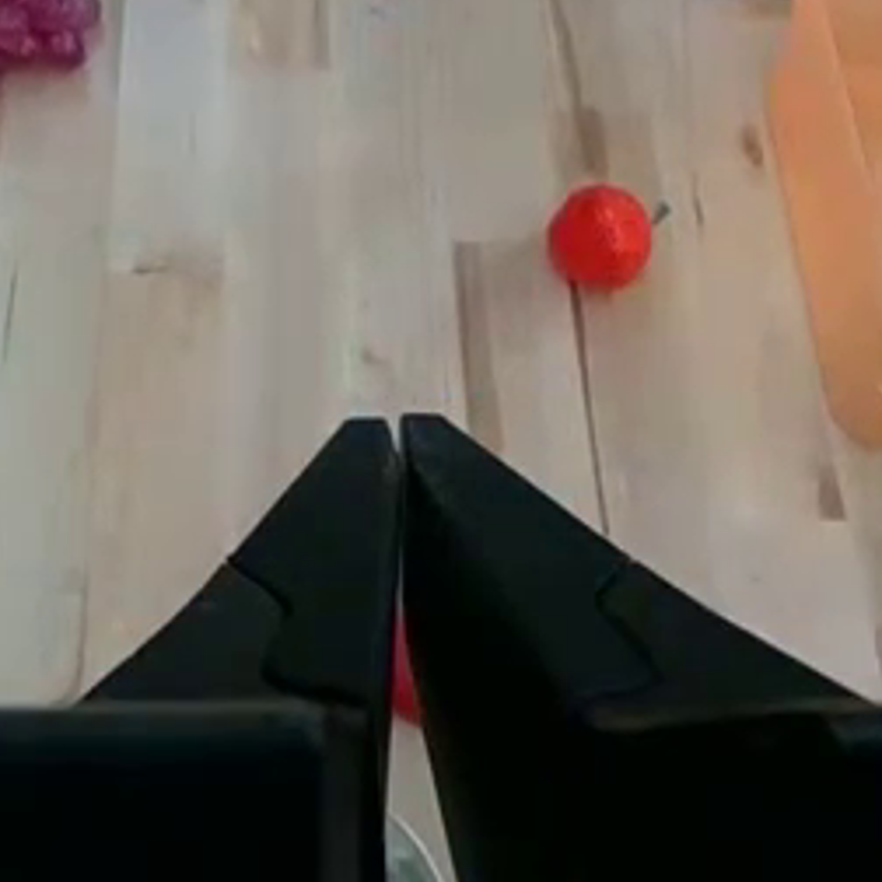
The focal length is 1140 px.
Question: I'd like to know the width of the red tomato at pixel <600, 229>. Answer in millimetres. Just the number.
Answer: 36

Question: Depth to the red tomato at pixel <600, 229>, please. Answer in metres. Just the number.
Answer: 0.407

